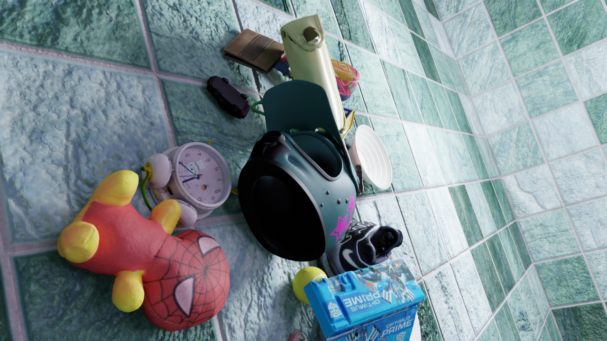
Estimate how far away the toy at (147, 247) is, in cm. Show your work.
Edges: (88, 201), (215, 316)
Physical span ≈ 20.9 cm
Span in pixels = √((215 - 88)² + (316 - 201)²) = 171 px
Focal length ≈ 440 px
Distance from the camera = focal length × physical span / span in pixels = 440 × 20.9 / 171 = 53.8 cm
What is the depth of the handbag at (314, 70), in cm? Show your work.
Edges: (309, 16), (342, 138)
Physical span ≈ 24.5 cm
Span in pixels = √((342 - 309)² + (138 - 16)²) = 126 px
Distance from the camera = focal length × physical span / span in pixels = 440 × 24.5 / 126 = 85.6 cm
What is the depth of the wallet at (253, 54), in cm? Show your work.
Edges: (231, 40), (278, 60)
Physical span ≈ 10.4 cm
Span in pixels = √((278 - 231)² + (60 - 40)²) = 51 px
Distance from the camera = focal length × physical span / span in pixels = 440 × 10.4 / 51 = 89.7 cm
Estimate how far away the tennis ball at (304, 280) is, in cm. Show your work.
Edges: (318, 267), (297, 298)
Physical span ≈ 6.6 cm
Span in pixels = √((318 - 297)² + (298 - 267)²) = 37 px
Distance from the camera = focal length × physical span / span in pixels = 440 × 6.6 / 37 = 78.5 cm
